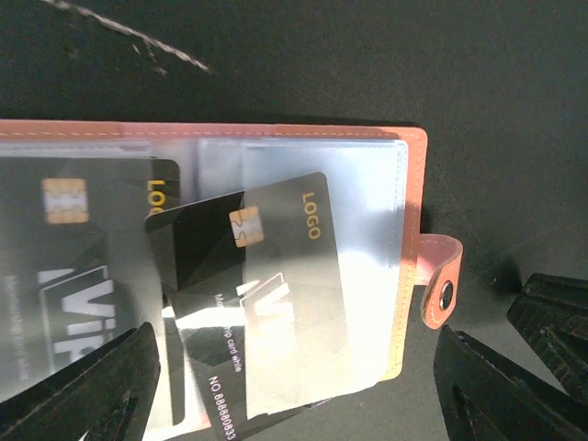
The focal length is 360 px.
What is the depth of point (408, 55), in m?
0.121
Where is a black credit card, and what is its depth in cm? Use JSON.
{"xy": [248, 262], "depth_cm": 11.0}
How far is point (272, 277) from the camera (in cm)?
11.4
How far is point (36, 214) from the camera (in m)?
0.094
